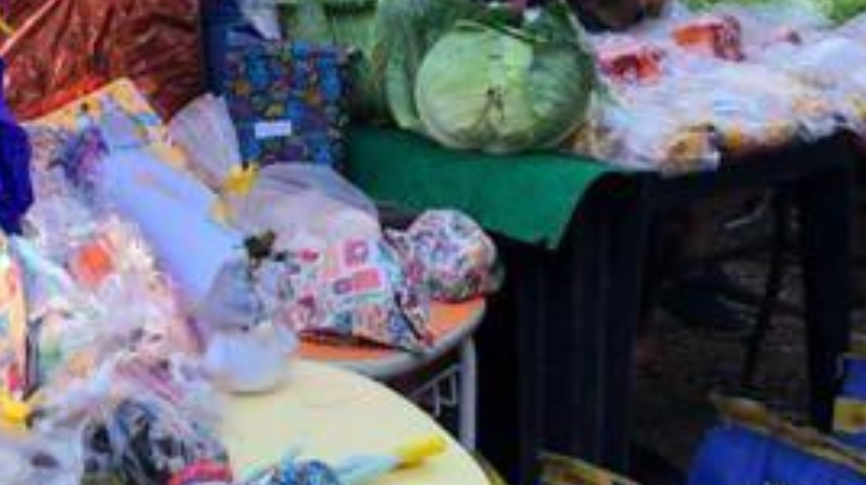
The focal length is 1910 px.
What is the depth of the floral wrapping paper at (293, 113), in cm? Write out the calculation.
Endpoints: (285, 41), (285, 163)
Real size ≈ 18.9 cm
Apparent size = 163 - 41 = 122 px
Distance from the camera = focal length * real size / apparent size = 1910 * 18.9 / 122 = 295.9 cm
